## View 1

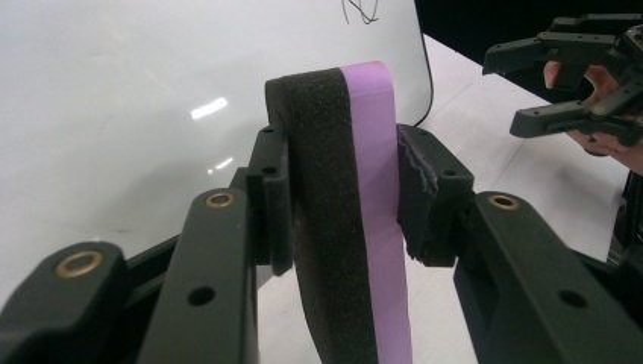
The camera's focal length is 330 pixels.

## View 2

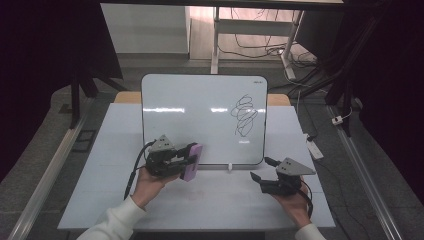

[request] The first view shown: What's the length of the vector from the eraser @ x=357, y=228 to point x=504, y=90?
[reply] 43.1 centimetres
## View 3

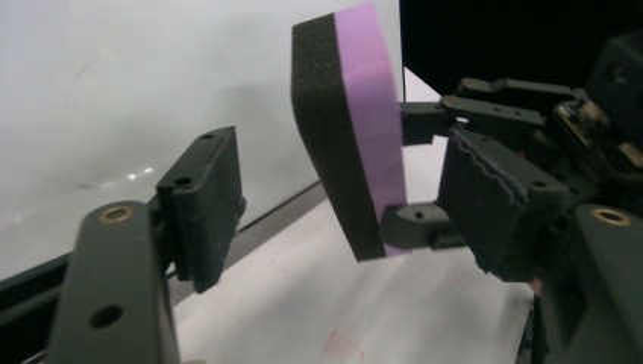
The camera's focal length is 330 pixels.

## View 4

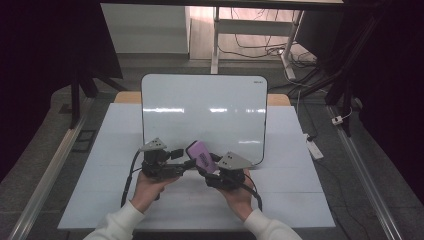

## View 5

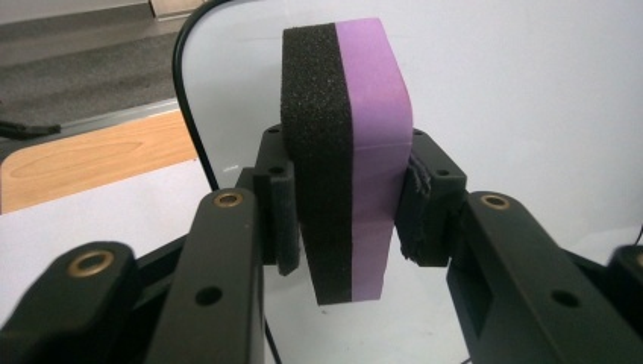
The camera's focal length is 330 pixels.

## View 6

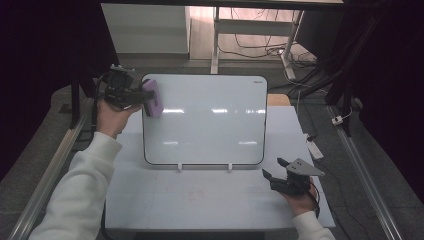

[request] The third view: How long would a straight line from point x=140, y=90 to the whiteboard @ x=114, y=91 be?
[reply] 1.0 centimetres
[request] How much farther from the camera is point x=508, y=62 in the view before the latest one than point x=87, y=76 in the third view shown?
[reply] 6.8 centimetres
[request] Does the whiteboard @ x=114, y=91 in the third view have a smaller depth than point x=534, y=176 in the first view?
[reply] Yes
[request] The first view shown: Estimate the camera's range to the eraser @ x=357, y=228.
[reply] 10.0 centimetres
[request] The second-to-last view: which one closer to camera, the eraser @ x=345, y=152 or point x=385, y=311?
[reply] The eraser @ x=345, y=152
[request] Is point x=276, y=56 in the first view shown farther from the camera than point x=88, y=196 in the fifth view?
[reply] No
